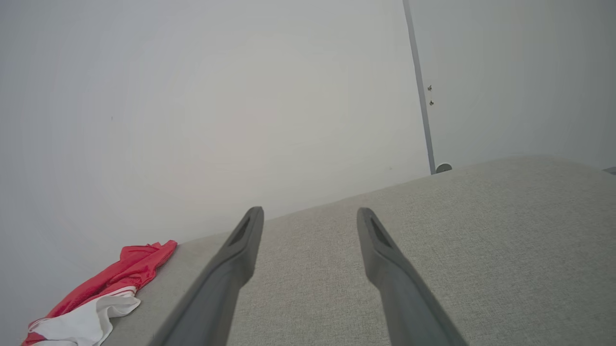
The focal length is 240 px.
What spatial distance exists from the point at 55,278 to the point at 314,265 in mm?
1094

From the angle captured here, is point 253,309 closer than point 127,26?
Yes

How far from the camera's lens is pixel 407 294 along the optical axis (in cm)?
6.5

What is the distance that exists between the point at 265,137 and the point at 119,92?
372 millimetres

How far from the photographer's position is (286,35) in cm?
51.8

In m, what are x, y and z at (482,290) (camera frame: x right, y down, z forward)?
(0.164, 0.109, 0.218)

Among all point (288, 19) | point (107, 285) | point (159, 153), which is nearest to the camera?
point (107, 285)

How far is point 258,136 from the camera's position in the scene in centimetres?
61.0

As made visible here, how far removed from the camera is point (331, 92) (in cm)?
56.4

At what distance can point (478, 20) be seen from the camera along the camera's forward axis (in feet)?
1.762

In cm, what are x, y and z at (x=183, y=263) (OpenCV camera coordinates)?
(-23.7, 17.0, 44.8)

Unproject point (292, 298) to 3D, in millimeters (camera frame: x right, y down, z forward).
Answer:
(-18, 148, 281)

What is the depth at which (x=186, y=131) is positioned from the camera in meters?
0.606

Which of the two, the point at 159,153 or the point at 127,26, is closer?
the point at 127,26

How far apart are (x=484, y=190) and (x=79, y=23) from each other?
0.882 m

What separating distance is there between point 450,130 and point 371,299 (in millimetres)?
576

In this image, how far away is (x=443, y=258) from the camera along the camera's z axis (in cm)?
26.2

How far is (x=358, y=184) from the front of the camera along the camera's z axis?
0.655m

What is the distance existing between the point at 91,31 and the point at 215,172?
16.84 inches

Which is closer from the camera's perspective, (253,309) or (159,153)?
(253,309)

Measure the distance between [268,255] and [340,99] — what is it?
39.3cm

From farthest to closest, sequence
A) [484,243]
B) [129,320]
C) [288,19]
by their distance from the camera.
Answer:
[288,19], [129,320], [484,243]

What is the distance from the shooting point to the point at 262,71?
21.59 inches
